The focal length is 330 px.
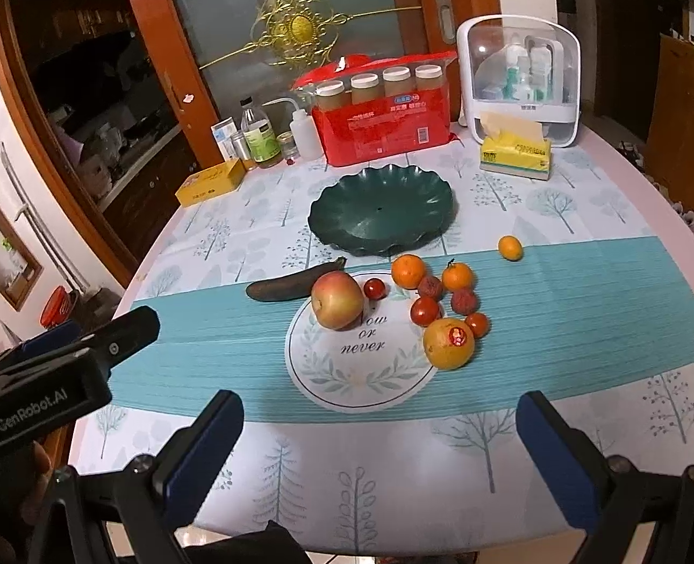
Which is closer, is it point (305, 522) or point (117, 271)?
point (305, 522)

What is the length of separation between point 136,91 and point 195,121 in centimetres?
176.2

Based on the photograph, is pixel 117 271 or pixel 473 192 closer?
pixel 473 192

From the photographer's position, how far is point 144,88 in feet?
5.795

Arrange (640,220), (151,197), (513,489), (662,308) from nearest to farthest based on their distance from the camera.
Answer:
(513,489) < (662,308) < (640,220) < (151,197)

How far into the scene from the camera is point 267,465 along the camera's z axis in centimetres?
30.8

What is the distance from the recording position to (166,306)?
538 mm

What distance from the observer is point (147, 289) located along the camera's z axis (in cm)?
59.5

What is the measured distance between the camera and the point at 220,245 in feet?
2.015

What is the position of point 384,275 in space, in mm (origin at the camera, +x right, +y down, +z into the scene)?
(51, -10, 450)

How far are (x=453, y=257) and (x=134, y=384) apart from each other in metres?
0.534

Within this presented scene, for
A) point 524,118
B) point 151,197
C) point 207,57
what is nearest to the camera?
point 524,118

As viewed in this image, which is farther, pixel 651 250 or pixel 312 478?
pixel 651 250

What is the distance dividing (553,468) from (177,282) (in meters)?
0.640

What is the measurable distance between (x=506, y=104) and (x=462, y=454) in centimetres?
61.8

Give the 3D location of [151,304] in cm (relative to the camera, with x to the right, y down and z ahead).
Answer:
(-38.1, 3.9, 55.6)

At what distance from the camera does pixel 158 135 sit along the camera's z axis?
1.706 m

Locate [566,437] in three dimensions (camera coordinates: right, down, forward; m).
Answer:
(0.064, 0.046, 0.073)

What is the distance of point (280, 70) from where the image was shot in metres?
0.724

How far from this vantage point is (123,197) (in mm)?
1334

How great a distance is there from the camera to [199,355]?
437mm

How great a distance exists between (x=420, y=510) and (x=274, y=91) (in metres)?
0.933

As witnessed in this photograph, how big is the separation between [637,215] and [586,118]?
103.33 inches
